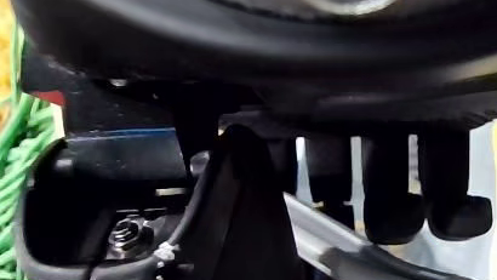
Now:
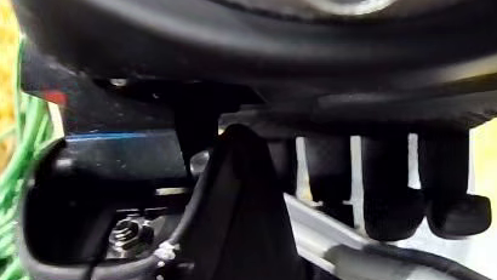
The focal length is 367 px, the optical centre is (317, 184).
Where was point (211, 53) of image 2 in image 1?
on the gripper
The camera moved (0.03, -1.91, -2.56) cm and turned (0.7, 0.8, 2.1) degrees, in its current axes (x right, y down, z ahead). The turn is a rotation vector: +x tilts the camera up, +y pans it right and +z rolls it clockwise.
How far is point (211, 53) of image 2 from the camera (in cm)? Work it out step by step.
In image 1: it moves with the camera, so can't triangulate
Depth ~ 4.8 cm
